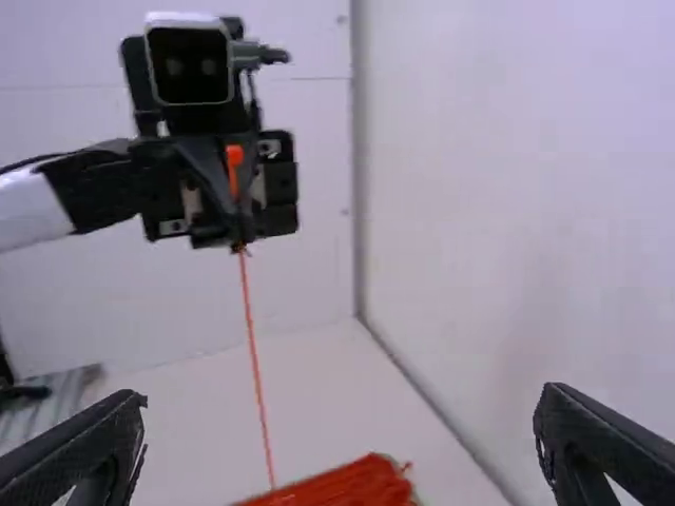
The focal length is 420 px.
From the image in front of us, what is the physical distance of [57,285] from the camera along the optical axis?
2.701 ft

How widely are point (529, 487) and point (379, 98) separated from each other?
0.745m

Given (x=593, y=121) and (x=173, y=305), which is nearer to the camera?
(x=593, y=121)

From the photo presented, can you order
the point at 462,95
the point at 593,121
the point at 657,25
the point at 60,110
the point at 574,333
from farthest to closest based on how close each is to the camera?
the point at 60,110 > the point at 462,95 > the point at 574,333 > the point at 593,121 > the point at 657,25

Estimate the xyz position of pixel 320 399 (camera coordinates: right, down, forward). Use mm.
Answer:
(-39, 291, 853)

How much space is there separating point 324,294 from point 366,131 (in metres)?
0.418

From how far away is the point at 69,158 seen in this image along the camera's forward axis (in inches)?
11.34

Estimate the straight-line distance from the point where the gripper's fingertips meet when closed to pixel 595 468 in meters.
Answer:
0.052

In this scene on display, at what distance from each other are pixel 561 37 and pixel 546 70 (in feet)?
0.117

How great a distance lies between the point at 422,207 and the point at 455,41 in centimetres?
27.8

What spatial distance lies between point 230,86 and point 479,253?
1.665 feet

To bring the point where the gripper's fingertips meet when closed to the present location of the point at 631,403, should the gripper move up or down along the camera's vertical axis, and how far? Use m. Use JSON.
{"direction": "down", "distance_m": 0.126}

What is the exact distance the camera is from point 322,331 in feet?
3.538

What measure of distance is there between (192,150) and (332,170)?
753mm

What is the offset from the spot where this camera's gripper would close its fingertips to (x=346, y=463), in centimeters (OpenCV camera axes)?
(1.2, 31.6, 60.8)

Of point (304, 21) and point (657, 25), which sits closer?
point (657, 25)

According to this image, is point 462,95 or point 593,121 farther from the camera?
point 462,95

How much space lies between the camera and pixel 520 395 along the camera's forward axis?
61.3 cm

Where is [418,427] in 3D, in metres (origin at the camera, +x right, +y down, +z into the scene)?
(0.150, 0.320, 0.778)

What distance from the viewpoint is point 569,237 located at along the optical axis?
1.610 feet

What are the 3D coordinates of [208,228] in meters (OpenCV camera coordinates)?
(-0.075, -0.017, 0.239)

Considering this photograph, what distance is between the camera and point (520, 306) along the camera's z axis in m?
0.583

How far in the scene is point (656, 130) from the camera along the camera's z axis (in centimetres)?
38.2

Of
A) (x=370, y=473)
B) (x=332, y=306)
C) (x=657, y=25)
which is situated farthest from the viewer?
(x=332, y=306)

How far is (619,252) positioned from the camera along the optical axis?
43.4 cm

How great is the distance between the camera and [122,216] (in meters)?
0.306

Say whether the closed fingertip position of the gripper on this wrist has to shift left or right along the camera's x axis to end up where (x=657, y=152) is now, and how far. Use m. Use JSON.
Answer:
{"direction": "right", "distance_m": 0.299}
